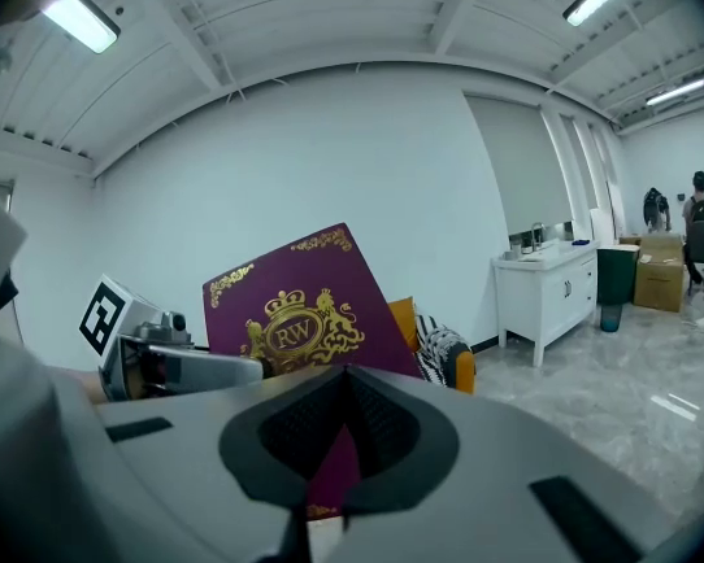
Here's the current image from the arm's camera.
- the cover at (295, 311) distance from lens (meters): 0.15
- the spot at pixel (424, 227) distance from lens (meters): 1.40
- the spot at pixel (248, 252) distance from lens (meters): 1.37
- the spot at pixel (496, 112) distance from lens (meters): 1.42
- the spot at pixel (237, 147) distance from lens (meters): 1.25
